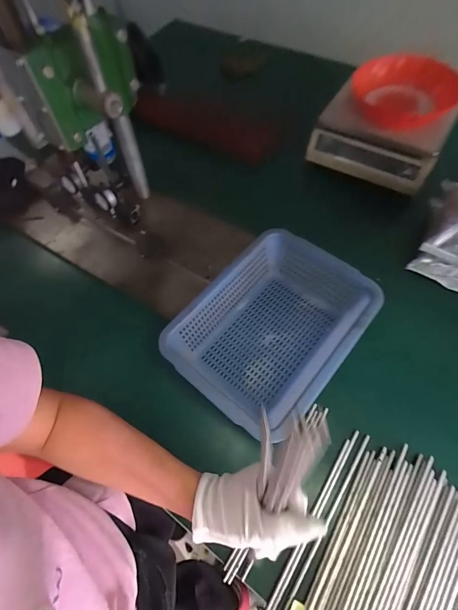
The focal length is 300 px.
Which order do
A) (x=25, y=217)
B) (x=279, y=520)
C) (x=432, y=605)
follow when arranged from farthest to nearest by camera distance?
(x=25, y=217), (x=432, y=605), (x=279, y=520)

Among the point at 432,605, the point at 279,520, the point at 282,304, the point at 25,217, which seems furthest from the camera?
the point at 25,217

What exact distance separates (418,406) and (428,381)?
5.5 centimetres

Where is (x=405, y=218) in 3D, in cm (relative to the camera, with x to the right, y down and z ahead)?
(39.0, -19.2, 66.9)

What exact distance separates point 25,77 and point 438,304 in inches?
28.69

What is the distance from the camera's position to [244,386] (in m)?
0.509

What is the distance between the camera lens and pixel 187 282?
22.50 inches

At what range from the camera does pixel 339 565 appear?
1.267 ft

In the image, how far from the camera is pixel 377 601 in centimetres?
36.4

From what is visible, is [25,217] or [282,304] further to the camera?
[25,217]

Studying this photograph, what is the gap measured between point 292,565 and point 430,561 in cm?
17.0

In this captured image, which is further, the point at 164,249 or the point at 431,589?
the point at 164,249

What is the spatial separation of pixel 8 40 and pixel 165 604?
658 millimetres

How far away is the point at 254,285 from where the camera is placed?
0.583 metres

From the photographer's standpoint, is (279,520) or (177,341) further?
(177,341)

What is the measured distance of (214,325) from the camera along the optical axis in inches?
21.27

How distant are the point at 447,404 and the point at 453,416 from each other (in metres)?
0.023

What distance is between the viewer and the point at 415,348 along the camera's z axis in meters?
0.601

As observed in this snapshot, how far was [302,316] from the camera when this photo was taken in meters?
0.564

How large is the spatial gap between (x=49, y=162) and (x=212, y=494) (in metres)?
0.739

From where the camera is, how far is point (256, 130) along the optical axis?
1.912 feet

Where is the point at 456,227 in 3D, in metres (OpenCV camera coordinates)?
(0.391, -0.133, 0.519)

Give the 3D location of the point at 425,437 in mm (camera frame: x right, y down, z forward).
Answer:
(386, 260, 596)
